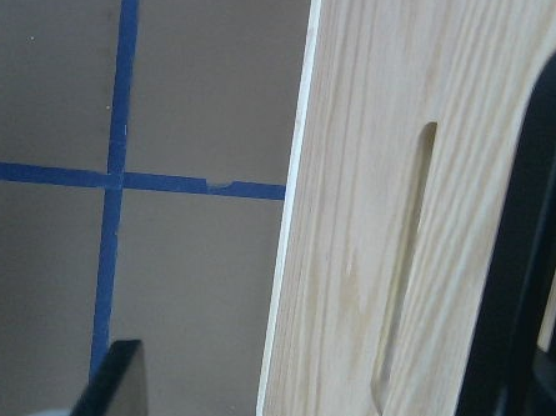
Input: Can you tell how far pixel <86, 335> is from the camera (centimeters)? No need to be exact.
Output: approximately 36 centimeters
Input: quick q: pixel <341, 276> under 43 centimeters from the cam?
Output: yes
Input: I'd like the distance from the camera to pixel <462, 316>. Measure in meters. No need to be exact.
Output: approximately 0.20 meters
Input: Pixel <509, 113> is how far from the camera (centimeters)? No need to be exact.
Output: approximately 18 centimeters
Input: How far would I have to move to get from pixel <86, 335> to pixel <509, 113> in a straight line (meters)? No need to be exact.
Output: approximately 0.28 meters
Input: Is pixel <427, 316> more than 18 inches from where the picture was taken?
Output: no
